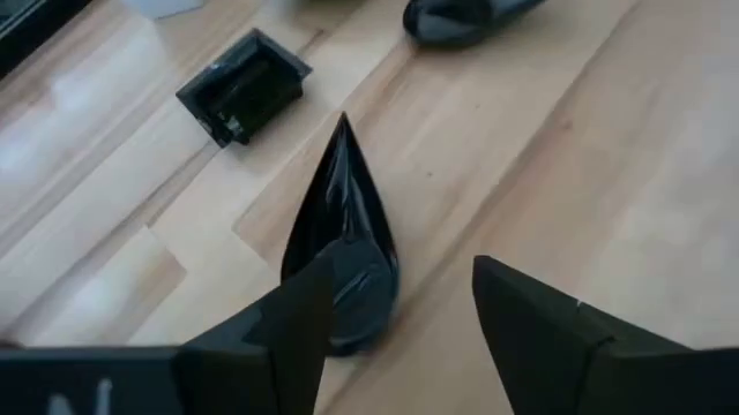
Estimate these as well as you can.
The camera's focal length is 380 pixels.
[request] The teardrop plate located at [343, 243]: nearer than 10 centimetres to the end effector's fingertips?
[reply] Yes
